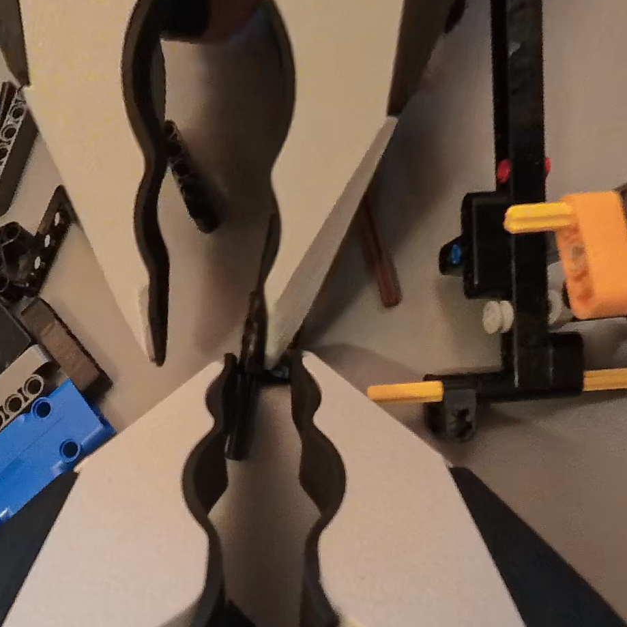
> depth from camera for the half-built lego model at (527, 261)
0.130 m
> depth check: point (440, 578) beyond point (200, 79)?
nope
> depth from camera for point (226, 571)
0.134 m
